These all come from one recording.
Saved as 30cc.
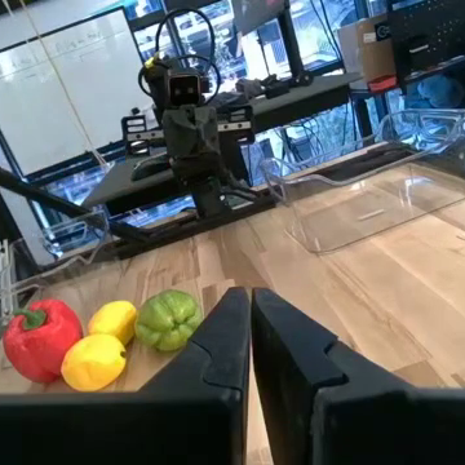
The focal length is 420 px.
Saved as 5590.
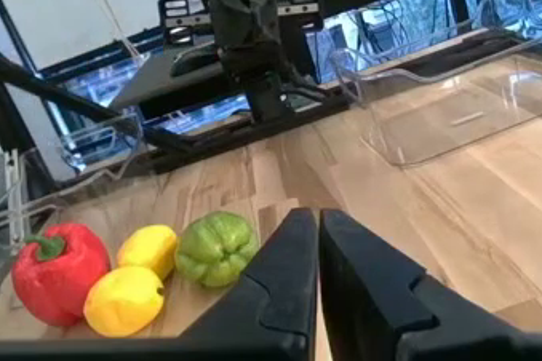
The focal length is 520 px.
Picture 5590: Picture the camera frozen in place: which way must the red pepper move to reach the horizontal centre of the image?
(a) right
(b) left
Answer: (a) right
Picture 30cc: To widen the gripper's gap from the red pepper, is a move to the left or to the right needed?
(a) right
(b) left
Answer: (a) right
